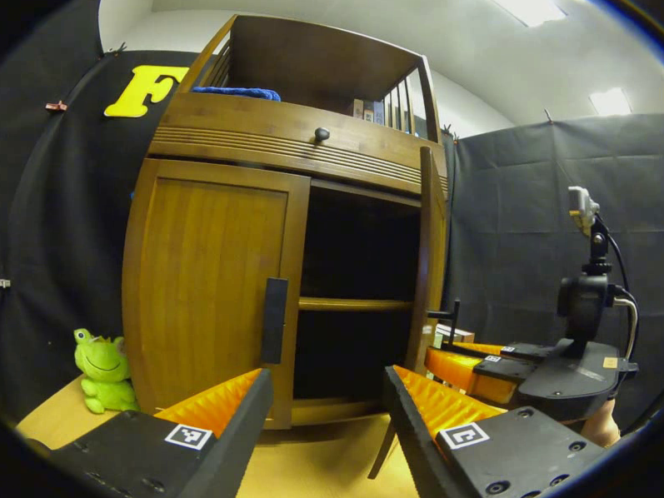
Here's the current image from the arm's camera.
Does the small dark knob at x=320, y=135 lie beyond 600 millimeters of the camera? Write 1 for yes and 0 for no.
0
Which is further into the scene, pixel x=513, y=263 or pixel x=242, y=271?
Pixel x=513, y=263
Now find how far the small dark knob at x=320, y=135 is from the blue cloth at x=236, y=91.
222 millimeters
